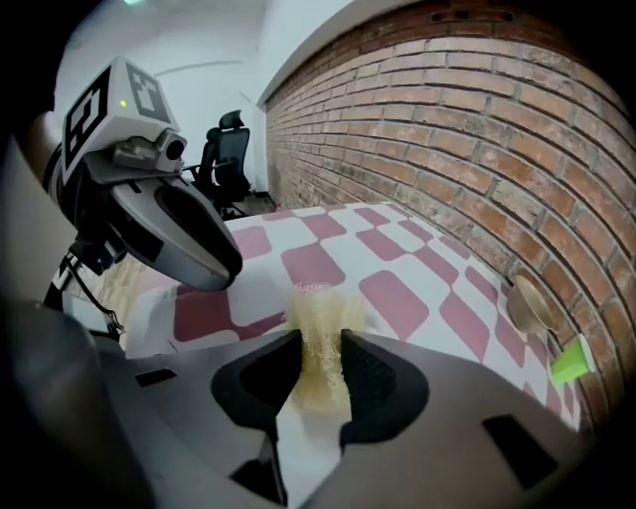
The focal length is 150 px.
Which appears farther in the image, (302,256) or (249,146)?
(249,146)

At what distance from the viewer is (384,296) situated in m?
0.17

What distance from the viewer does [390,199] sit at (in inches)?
18.22

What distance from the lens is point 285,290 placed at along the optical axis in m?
0.16

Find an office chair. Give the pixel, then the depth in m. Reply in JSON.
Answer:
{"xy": [225, 149], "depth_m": 1.248}

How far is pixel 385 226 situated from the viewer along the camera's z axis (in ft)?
1.02

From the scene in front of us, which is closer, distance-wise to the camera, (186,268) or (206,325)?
(186,268)

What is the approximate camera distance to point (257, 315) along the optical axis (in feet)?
0.45

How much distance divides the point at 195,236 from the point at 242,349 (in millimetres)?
81

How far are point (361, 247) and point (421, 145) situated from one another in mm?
365

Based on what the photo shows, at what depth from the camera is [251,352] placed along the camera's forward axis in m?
0.07

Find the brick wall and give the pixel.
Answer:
(446,120)

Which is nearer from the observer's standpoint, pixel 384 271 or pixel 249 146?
pixel 384 271

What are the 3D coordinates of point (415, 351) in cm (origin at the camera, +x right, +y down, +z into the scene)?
(5.1, 5.1, 6.3)

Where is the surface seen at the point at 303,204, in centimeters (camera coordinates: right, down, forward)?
(-11.8, -40.2, 115.1)

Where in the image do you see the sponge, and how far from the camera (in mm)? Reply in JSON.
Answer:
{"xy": [321, 334], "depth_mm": 110}

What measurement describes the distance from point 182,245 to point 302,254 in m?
0.15

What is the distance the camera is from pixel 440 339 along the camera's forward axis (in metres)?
0.13

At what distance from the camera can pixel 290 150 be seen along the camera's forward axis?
1138mm

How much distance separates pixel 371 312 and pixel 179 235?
0.595 ft
